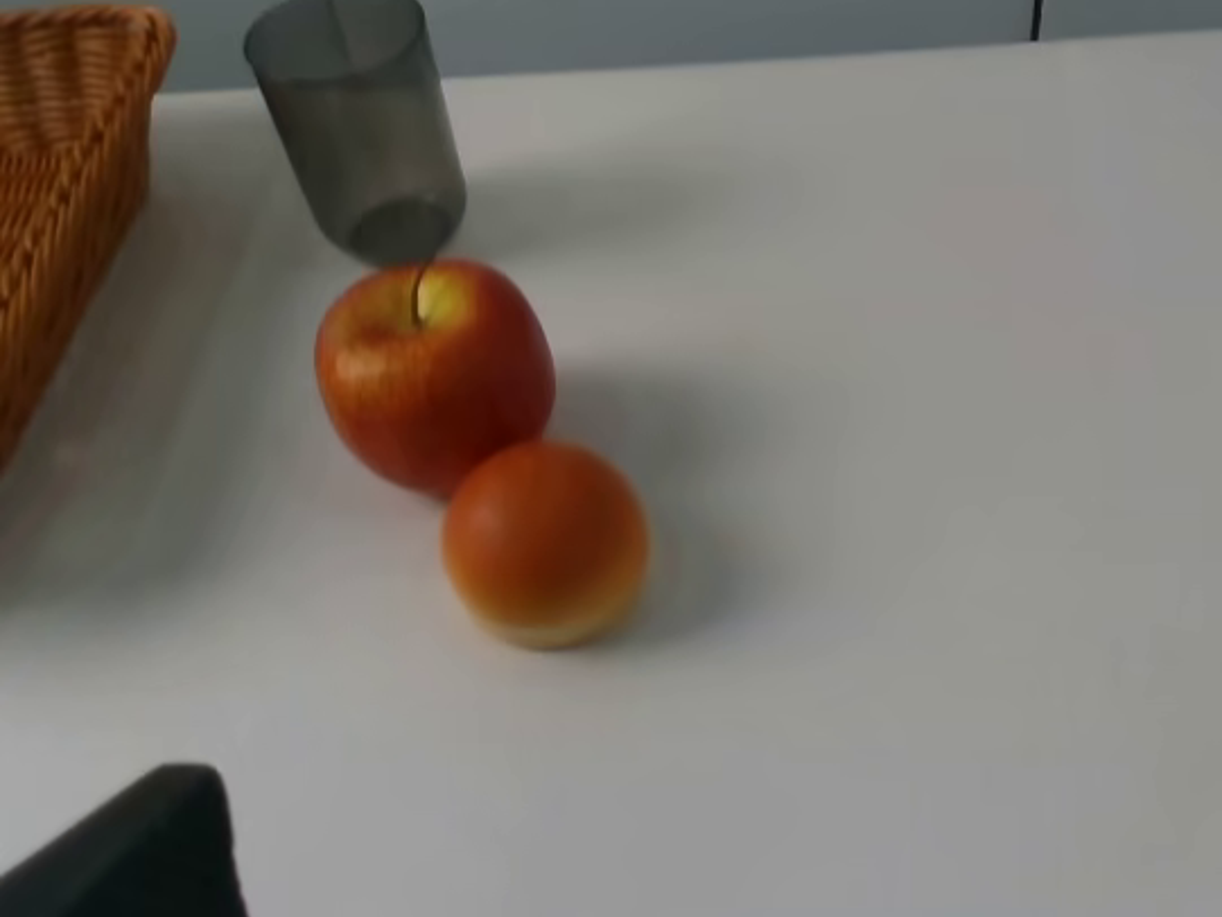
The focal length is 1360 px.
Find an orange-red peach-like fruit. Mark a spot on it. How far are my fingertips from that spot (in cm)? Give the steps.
Where the fingertips would meet: pixel (771, 806), depth: about 12.0 cm
Orange-red peach-like fruit: pixel (545, 540), depth: about 40.9 cm
Ahead = object depth - fingertip depth = 40.9 - 12.0 = 28.9 cm
Right of the fingertips: about -5.7 cm
Down from the fingertips: about -0.5 cm
Distance = sqrt(ahead^2 + right^2 + down^2) = sqrt(28.9^2 + (-5.7)^2 + (-0.5)^2) = 29.5 cm
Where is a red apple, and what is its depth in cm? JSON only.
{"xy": [434, 373], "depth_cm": 43.4}
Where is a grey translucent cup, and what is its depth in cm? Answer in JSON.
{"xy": [353, 120], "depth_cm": 51.8}
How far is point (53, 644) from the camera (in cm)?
45.6
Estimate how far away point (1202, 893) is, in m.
0.37
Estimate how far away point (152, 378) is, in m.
0.54
